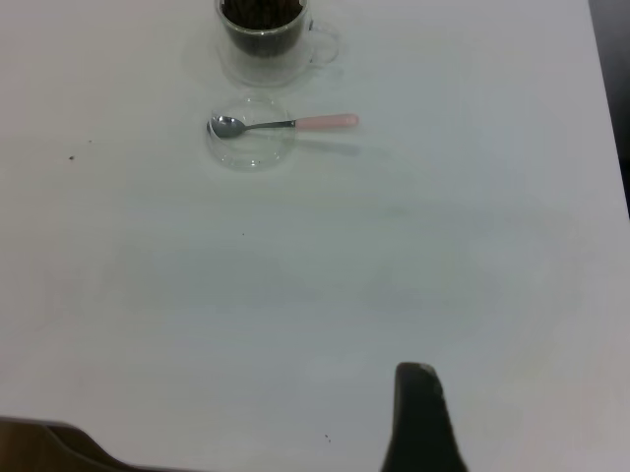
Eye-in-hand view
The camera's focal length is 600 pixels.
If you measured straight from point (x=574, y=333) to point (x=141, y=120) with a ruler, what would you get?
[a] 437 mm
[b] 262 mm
[a]
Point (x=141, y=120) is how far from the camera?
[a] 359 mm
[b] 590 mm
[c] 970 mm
[b]
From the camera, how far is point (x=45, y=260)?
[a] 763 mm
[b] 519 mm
[b]
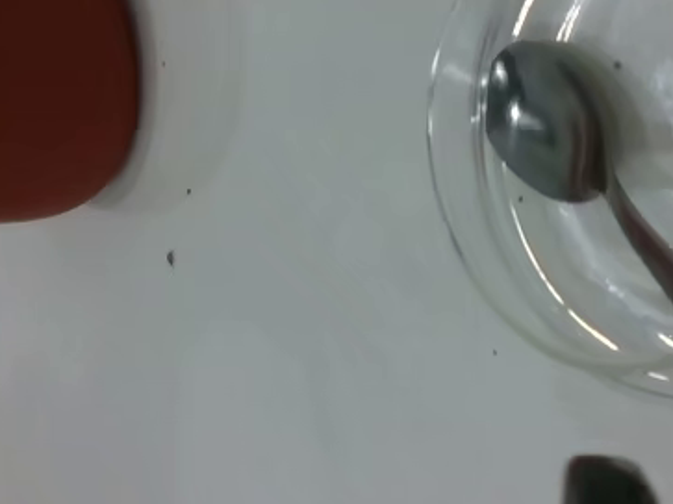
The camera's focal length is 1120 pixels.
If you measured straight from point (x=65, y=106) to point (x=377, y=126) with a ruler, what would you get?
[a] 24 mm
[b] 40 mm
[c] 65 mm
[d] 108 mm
[d]
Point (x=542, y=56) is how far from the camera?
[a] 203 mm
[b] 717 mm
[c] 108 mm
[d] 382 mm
[a]
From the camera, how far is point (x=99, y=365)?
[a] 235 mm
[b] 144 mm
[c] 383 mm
[c]
